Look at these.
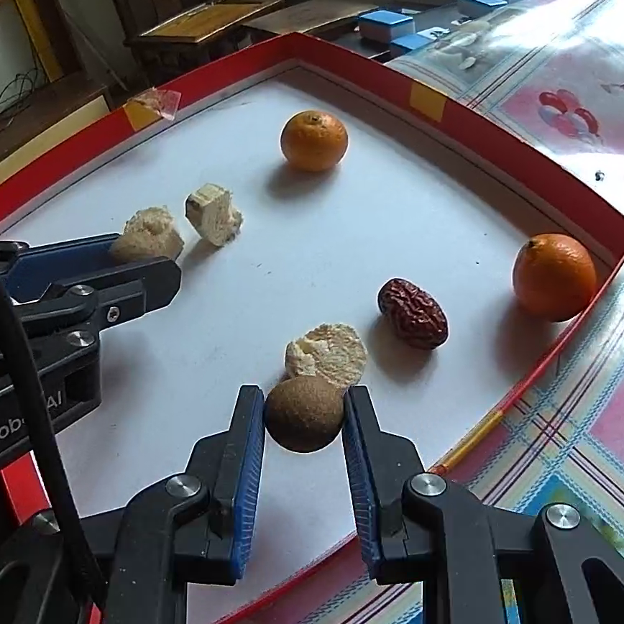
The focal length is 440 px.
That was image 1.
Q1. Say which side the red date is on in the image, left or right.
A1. Right

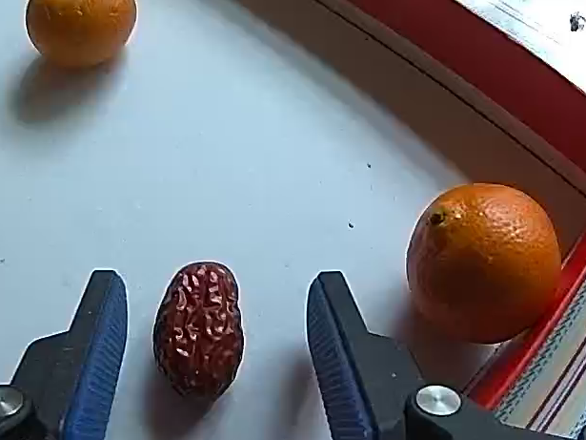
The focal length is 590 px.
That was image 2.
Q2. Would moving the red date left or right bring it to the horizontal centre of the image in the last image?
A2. Right

